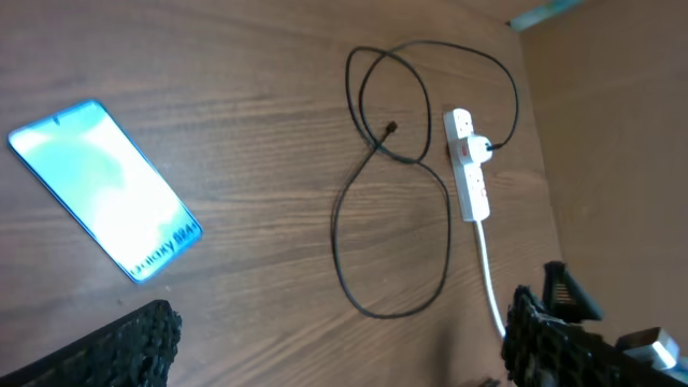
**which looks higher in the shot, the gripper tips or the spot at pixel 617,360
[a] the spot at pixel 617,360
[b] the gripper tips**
[b] the gripper tips

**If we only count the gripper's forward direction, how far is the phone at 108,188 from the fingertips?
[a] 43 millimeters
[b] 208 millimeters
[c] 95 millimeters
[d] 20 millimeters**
[b] 208 millimeters

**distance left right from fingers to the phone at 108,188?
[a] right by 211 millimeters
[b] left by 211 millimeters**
[b] left by 211 millimeters

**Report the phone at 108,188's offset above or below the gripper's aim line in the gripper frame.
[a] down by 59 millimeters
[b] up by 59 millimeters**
[a] down by 59 millimeters

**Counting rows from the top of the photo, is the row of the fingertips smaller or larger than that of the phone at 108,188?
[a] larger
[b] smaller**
[a] larger

